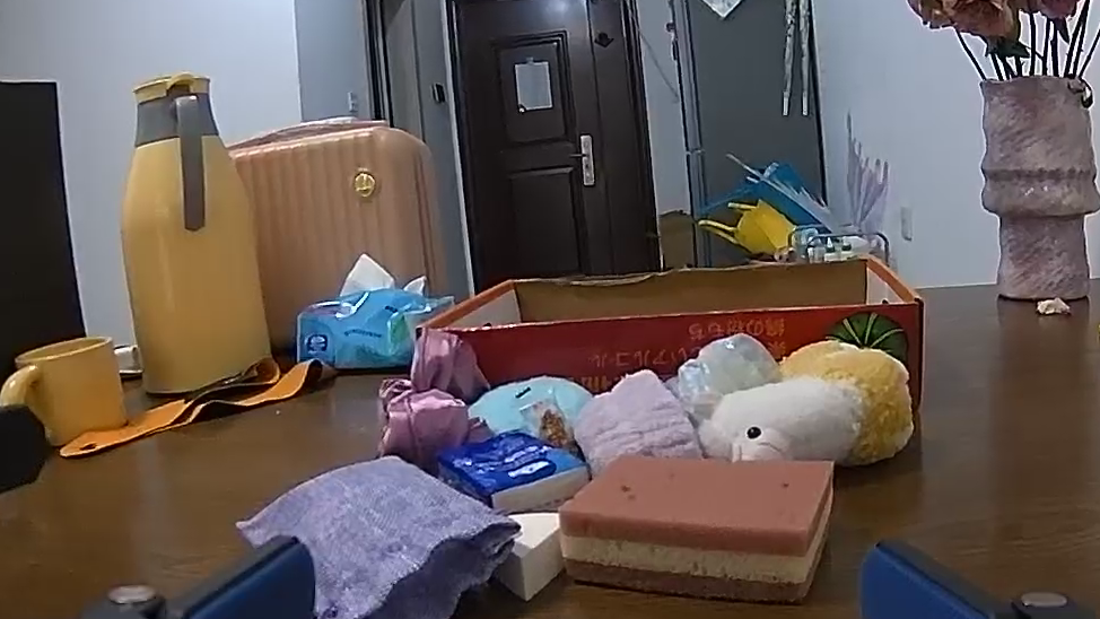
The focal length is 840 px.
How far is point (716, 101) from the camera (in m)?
3.21
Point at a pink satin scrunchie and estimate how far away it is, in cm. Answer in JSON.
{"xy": [427, 408], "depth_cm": 43.8}
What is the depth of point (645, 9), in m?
4.72
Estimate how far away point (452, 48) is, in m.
4.88
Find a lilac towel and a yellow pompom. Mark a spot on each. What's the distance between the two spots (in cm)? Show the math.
Lilac towel: pixel (635, 420), depth ≈ 40.2 cm
Yellow pompom: pixel (867, 390), depth ≈ 39.6 cm
Difference in the image plane ≈ 11.5 cm
Depth difference = 40.2 − 39.6 = 0.6 cm
Distance = √(difference in the image plane² + depth difference²) = √(11.5² + 0.6²) = 11.5 cm
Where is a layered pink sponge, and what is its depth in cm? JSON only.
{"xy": [703, 522], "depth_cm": 30.0}
